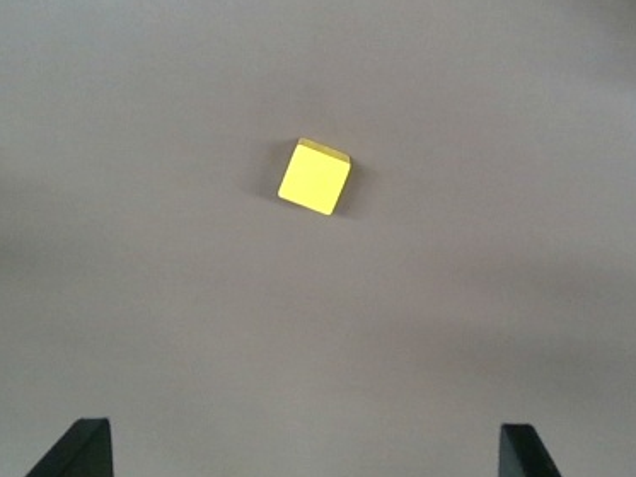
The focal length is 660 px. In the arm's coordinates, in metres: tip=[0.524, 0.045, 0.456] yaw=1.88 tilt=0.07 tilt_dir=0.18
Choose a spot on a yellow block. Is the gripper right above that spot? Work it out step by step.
Yellow block: at (314, 179)
Spot straight below the gripper: (342, 181)
Error right in the image ≈ -0.023 m
Error up in the image ≈ 0.002 m
Image right, in the arm's axes = (cos(yaw), sin(yaw)) = (cos(1.88), sin(1.88)) = (-0.304, 0.953)
Image up, in the arm's axes = (-sin(yaw), cos(yaw)) = (-0.953, -0.304)
Move = error right · image right + error up · image up = -0.023 · (-0.304, 0.953) + 0.002 · (-0.953, -0.304) = (0.005, -0.023) m
New position = tip + move = (0.524, 0.045) + (0.005, -0.023) = (0.529, 0.022) m
Length of the move = √(0.005² + (-0.023)²) = 0.024 m
Lined up (within 0.02 m)? 0.024 ≥ 0.02, so no
